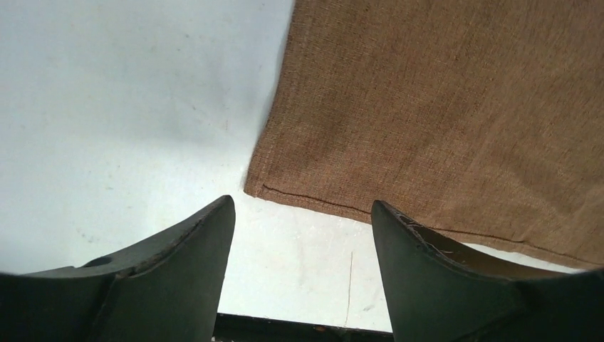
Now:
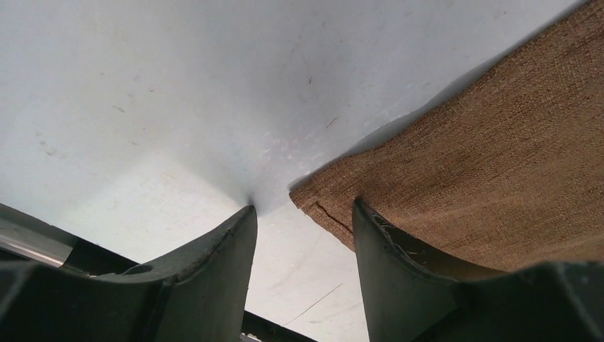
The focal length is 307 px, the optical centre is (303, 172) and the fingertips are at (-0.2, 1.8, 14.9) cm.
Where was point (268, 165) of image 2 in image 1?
[213, 177]
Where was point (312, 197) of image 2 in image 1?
[256, 183]
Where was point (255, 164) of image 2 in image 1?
[205, 180]
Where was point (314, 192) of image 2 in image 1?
[256, 179]
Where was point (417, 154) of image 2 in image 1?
[299, 112]
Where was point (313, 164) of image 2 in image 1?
[240, 159]
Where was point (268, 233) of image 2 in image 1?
[255, 231]
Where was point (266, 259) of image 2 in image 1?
[272, 257]
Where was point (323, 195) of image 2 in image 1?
[264, 178]
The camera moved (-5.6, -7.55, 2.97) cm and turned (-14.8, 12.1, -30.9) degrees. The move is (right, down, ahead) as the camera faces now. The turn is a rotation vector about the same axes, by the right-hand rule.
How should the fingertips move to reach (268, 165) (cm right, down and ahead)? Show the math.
Match in image 1: (213, 177)
Lens distortion: small
With the camera's turn undone = (213, 177) rotated by (14.8, -12.1, 30.9) degrees = (168, 23)
Disparity in y = 23 - 165 = -142 px
Pixels from centre = 23 - 172 = -149 px
Depth = (focal length · move down - pixels from centre · move ahead) / disparity = (307 · (-7.55) - (-149) · 2.97) / (-142) = (-2317.85 - (-442.53)) / (-142) = -1875.32 / (-142) = 13.2 cm
Right of the camera = (x - centre x) · depth / focal length = (268 - 303) · 13.2 / 307 = -1.5 cm
Down from the camera = (y - centre y) · depth / focal length = (165 - 172) · 13.2 / 307 = -0.3 cm
From the fingertips = (right, down, depth) - fingertips = (-1.5, -0.3, 13.2) - (-0.2, 1.8, 14.9) = (-1.3, -2.1, -1.7) cm
Between the fingers? no
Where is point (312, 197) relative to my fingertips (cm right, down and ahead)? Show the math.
Match in image 1: (256, 183)
Lens distortion: small
With the camera's turn undone = (256, 183) rotated by (14.8, -12.1, 30.9) degrees = (210, 58)
Disparity in y = 58 - 197 = -139 px
Pixels from centre = 58 - 172 = -114 px
Depth = (focal length · move down - pixels from centre · move ahead) / disparity = (307 · (-7.55) - (-114) · 2.97) / (-139) = (-2317.85 - (-338.58)) / (-139) = -1979.27 / (-139) = 14.2 cm
Right of the camera = (x - centre x) · depth / focal length = (312 - 303) · 14.2 / 307 = 0.4 cm
Down from the camera = (y - centre y) · depth / focal length = (197 - 172) · 14.2 / 307 = 1.2 cm
From the fingertips = (right, down, depth) - fingertips = (0.4, 1.2, 14.2) - (-0.2, 1.8, 14.9) = (0.6, -0.6, -0.7) cm
Between the fingers? yes
